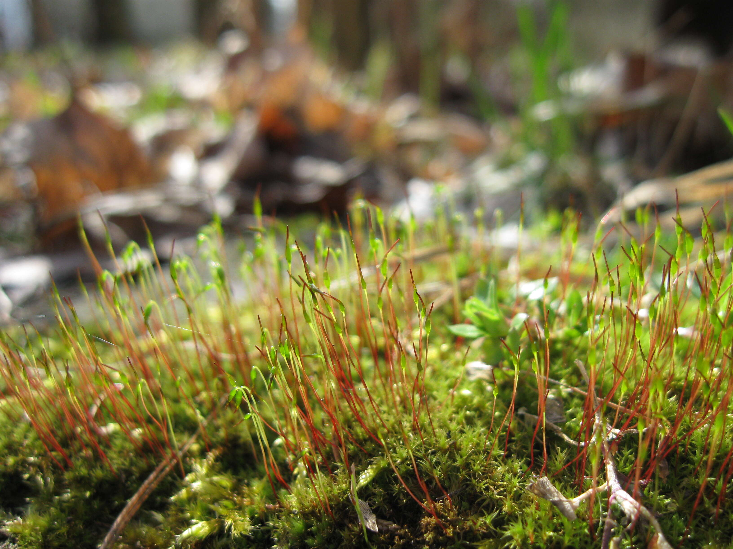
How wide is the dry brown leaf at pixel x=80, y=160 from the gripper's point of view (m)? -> The physical width of the dry brown leaf at pixel x=80, y=160 comes out to 0.050 meters.
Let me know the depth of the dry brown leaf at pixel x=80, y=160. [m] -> The dry brown leaf at pixel x=80, y=160 is at a depth of 0.319 meters.
